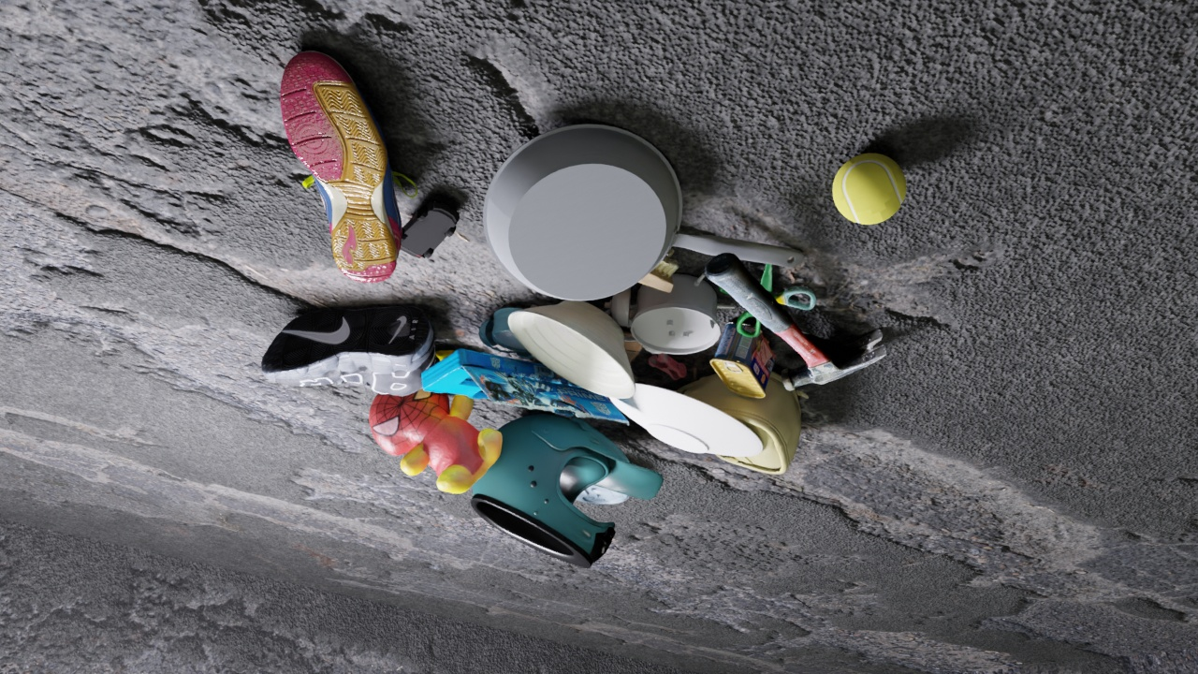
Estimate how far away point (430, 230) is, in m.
0.929
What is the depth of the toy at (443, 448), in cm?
128.1
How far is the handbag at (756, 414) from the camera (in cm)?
124.5
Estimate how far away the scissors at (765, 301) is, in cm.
100.2
